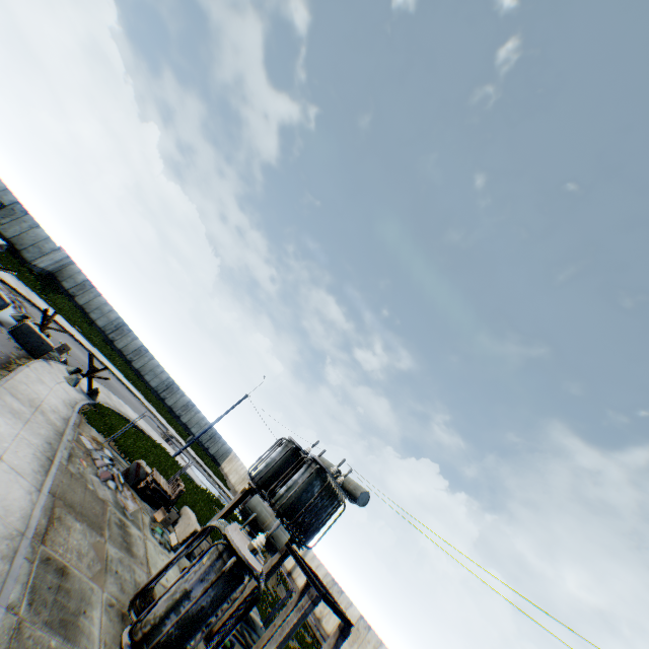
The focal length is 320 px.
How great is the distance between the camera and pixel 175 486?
1619cm

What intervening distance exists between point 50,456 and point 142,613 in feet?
19.6

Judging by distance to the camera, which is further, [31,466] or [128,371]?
[128,371]

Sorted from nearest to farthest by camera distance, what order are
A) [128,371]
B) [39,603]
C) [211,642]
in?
[39,603]
[211,642]
[128,371]

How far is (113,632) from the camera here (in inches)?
286

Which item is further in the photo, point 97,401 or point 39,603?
point 97,401

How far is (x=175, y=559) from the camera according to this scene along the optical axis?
27.6ft

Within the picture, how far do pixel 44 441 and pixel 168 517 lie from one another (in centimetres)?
660

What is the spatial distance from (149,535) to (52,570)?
6.18 metres

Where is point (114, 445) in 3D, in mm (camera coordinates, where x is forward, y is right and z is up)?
(17031, -11044, -6360)

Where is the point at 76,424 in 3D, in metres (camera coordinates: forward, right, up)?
(14.09, -10.77, -4.34)

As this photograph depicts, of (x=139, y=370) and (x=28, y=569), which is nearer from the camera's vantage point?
(x=28, y=569)

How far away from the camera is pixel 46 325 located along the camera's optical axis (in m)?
18.7

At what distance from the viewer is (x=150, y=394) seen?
137 feet

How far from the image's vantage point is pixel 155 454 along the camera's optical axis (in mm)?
21781

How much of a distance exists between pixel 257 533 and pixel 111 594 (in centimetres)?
400

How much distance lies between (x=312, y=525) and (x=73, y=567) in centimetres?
859

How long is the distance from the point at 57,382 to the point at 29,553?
37.3ft

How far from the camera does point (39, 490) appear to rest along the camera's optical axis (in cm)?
858

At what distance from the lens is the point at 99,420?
1738 cm

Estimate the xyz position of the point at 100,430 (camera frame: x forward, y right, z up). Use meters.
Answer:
(16.33, -11.25, -5.33)

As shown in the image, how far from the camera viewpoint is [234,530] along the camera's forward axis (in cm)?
903

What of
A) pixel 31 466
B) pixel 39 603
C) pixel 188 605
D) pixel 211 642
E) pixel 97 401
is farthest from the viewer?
pixel 97 401
